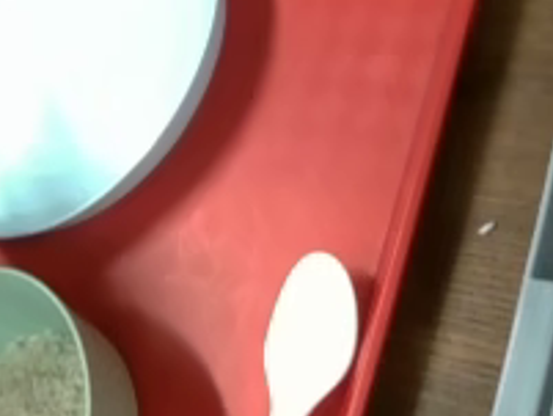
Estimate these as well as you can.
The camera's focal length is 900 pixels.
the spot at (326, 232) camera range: 32.7 cm.
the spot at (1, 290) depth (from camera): 34.3 cm.
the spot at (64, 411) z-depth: 33.9 cm.
